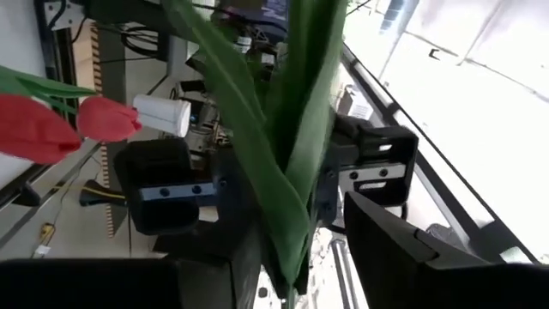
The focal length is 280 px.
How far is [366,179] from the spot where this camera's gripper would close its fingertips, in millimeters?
92

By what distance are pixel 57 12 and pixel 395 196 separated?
2.361 feet

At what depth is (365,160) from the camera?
0.186m

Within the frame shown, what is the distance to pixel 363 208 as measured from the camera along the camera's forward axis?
0.287 feet

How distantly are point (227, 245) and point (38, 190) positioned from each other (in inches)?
32.87

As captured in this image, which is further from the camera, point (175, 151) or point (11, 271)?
point (175, 151)

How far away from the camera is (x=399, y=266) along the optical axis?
0.063m

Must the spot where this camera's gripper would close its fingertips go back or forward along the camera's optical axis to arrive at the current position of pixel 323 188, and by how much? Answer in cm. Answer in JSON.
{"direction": "forward", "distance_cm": 5.8}

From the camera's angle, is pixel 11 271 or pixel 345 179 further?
pixel 345 179

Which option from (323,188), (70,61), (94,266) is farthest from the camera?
(70,61)

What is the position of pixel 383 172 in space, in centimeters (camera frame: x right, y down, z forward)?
(7.2, 1.1, 18.8)

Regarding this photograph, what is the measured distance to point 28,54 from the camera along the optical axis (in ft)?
1.772

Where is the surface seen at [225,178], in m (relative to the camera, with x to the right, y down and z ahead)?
(-0.029, 0.011, 0.153)

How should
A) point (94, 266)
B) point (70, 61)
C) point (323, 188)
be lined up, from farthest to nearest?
point (70, 61) > point (323, 188) > point (94, 266)

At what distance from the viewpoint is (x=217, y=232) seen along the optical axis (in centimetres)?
7.1

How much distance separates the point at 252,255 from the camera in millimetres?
76

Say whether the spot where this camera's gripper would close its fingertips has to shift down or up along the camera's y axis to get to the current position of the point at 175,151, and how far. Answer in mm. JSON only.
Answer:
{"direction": "up", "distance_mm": 22}

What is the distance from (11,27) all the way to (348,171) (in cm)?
65.3

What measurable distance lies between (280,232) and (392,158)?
4.73 inches

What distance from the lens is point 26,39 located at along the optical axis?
527mm

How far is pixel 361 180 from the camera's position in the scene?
7.36 inches

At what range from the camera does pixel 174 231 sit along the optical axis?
182mm

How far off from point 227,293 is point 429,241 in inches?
1.87

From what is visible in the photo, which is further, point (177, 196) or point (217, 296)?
point (177, 196)

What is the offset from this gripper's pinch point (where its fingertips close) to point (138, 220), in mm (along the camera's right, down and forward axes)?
(-100, 22, 68)

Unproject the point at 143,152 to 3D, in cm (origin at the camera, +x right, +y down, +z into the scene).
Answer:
(-8.3, -0.3, 17.1)

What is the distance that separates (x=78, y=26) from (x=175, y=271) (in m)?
0.839
